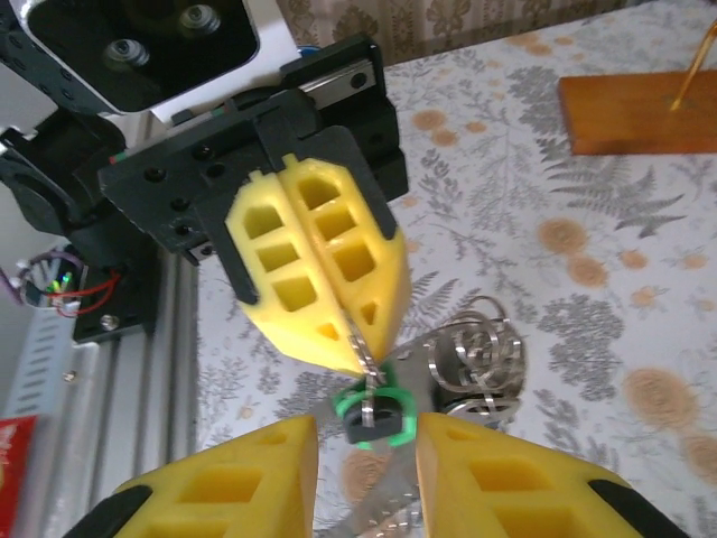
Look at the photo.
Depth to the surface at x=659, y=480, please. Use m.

about 0.254 meters

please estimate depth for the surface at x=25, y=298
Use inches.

about 16.1 inches

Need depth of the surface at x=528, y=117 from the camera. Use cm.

about 48.6 centimeters

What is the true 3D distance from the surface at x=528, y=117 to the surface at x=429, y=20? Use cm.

about 26.8 centimeters

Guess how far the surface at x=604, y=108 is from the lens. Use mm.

about 451 millimeters

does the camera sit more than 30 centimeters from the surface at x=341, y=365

no

